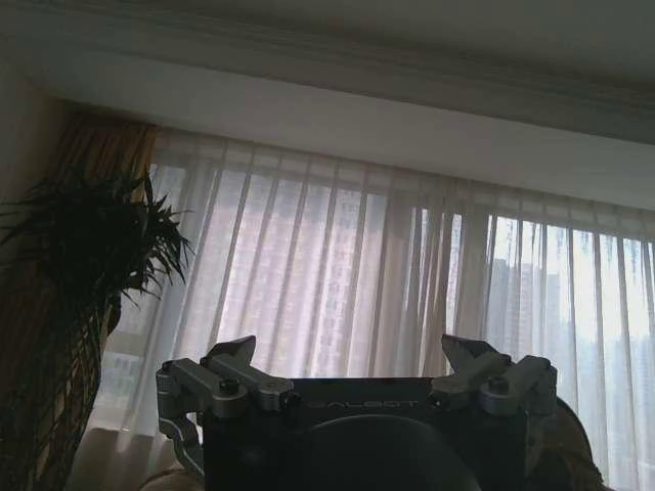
the point at column 241, row 284 depth estimate - 8.1 ft
proximity winner the point at column 561, row 143 vs the point at column 374, row 143 - the point at column 561, row 143
the point at column 144, row 20 / the point at column 211, row 331 distance - 5.4 ft
true distance the point at column 241, row 284 to the point at column 561, row 143 - 6.3 ft
the point at column 231, row 137 depth from viewpoint - 8.4 ft
